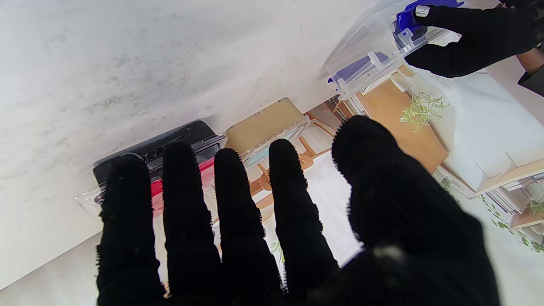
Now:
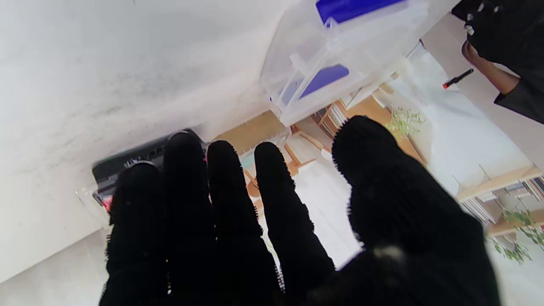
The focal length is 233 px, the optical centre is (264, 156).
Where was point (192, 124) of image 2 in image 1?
[203, 115]
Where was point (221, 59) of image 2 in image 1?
[238, 36]
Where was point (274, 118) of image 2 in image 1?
[291, 106]
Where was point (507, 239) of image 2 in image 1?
[534, 230]
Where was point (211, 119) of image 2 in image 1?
[225, 108]
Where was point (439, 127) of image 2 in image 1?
[463, 112]
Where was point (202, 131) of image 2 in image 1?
[214, 122]
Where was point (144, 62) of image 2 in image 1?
[146, 40]
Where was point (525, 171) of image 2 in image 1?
out of view
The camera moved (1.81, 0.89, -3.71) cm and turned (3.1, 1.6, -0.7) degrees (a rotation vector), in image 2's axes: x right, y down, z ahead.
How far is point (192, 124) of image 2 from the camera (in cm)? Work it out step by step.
Match in image 1: (203, 115)
Lens distortion: small
Corrected for the turn = (203, 115) rotated by (-3.1, -1.6, 0.7) degrees = (197, 127)
Parallax in x = 197 − 192 = 5 px, too small to triangulate
Estimated depth ≈ 32.2 cm
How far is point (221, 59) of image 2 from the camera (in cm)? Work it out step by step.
Match in image 1: (238, 36)
Lens distortion: small
Corrected for the turn = (238, 36) rotated by (-3.1, -1.6, 0.7) degrees = (234, 51)
Parallax in x = 234 − 221 = 13 px
Pixels from centre = 234 − 264 = -30 px
Depth = (focal length × move right − pixels from centre × move ahead) / parallax = (233 × 1.81 − (-30) × (-3.71)) / 13 = (421.73 − 111.3) / 13 = 310.43 / 13 = 23.9 cm
